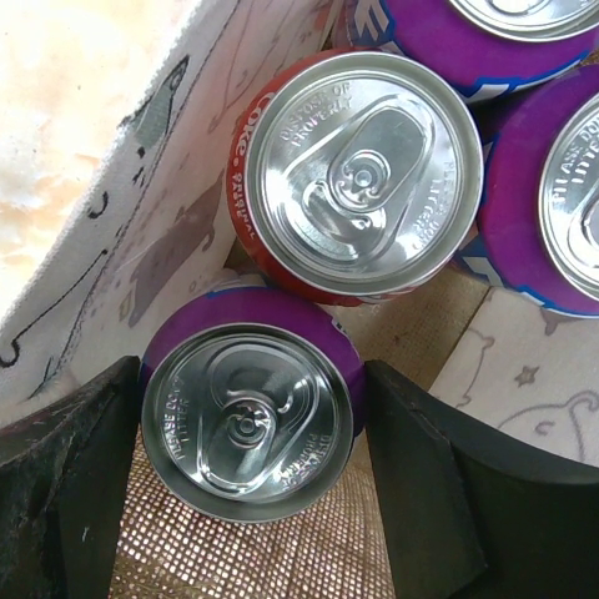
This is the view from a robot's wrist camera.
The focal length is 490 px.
Relative to the gripper, the red can @ <365, 176> is on the right.
The lateral shift required before the jaws line up with the purple can @ <245, 418> is 0.1 inches to the left.
The distance from the camera to the red can @ <365, 176> is 4.4 inches.
